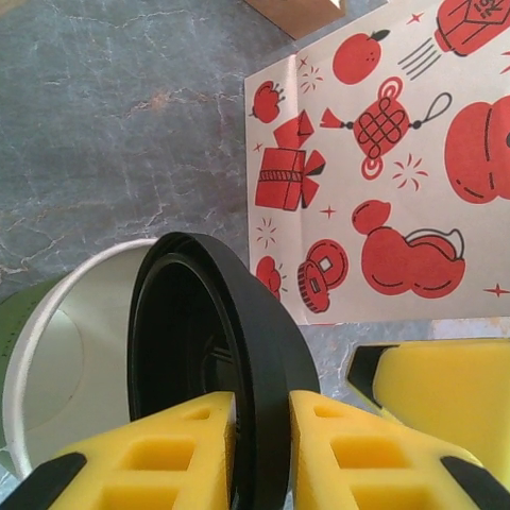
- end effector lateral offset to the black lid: Left: 1.7 cm
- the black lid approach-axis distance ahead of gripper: 4.5 cm
